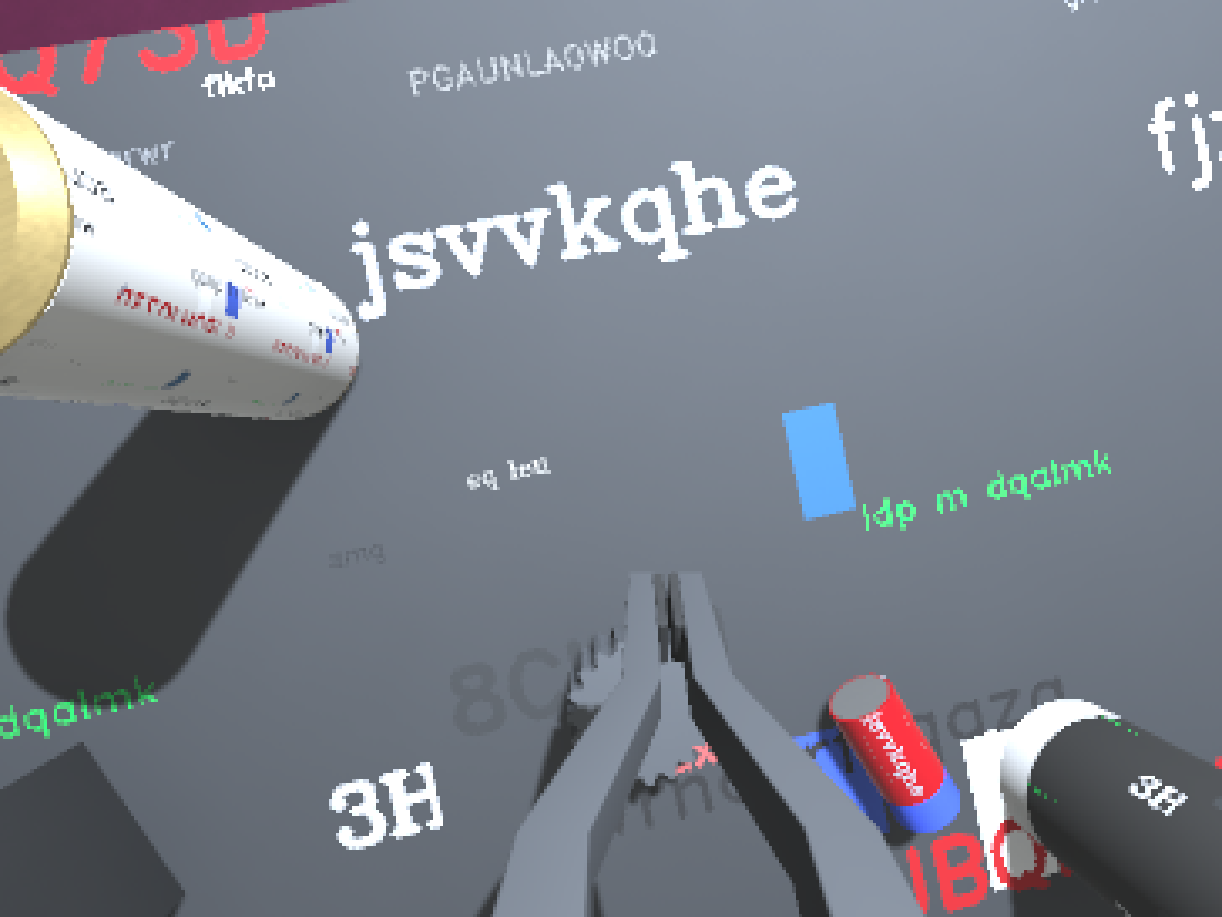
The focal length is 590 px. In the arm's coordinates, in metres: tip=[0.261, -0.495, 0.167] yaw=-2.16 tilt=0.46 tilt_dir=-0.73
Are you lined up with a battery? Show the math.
Battery: at (894, 754)
Going straight down, the gripper lands at: (629, 532)
Offset right in the picture: about 0.093 m
Offset up in the picture: about -0.078 m
Picture right, in the arm's axes = (cos(yaw), sin(yaw)) = (cos(-2.16), sin(-2.16)) = (-0.556, -0.831)
Picture up, in the arm's axes = (-sin(yaw), cos(yaw)) = (0.831, -0.556)
Move = offset right * picture right + offset up * picture up = 0.093 * (-0.556, -0.831) + (-0.078) * (0.831, -0.556) = (-0.117, -0.034) m
New position = tip + move = (0.261, -0.495) + (-0.117, -0.034) = (0.144, -0.529) m
Length of the move = sqrt((-0.117)^2 + (-0.034)^2) = 0.122 m
Lined up (within 0.02 m)? 0.122 >= 0.02, so no
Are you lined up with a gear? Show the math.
Gear: at (602, 680)
Going straight down, the gripper lands at: (629, 532)
Offset right in the picture: about -0.012 m
Offset up in the picture: about -0.049 m
Picture right, in the arm's axes = (cos(yaw), sin(yaw)) = (cos(-2.16), sin(-2.16)) = (-0.556, -0.831)
Picture up, in the arm's axes = (-sin(yaw), cos(yaw)) = (0.831, -0.556)
Move = offset right * picture right + offset up * picture up = -0.012 * (-0.556, -0.831) + (-0.049) * (0.831, -0.556) = (-0.034, 0.037) m
New position = tip + move = (0.261, -0.495) + (-0.034, 0.037) = (0.227, -0.458) m
Length of the move = sqrt((-0.034)^2 + 0.037^2) = 0.050 m
Lined up (within 0.02 m)? 0.050 >= 0.02, so no
